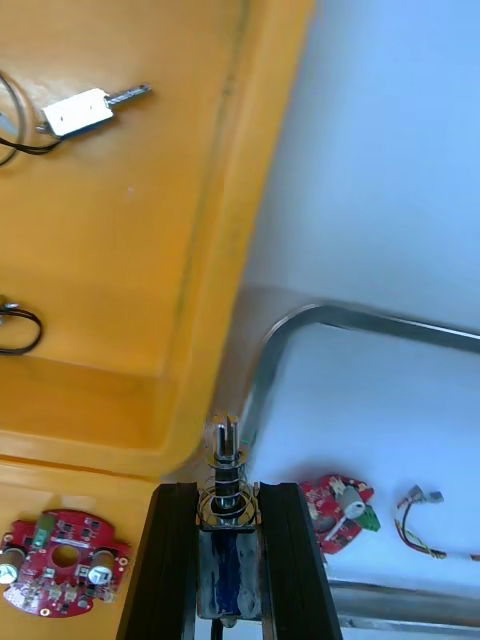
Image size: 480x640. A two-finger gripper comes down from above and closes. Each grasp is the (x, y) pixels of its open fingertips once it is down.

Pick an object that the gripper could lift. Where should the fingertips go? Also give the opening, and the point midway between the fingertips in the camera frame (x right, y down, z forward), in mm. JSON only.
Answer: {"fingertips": [[87, 72], [119, 146]], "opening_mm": 36, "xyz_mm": [-64, -101, 197]}

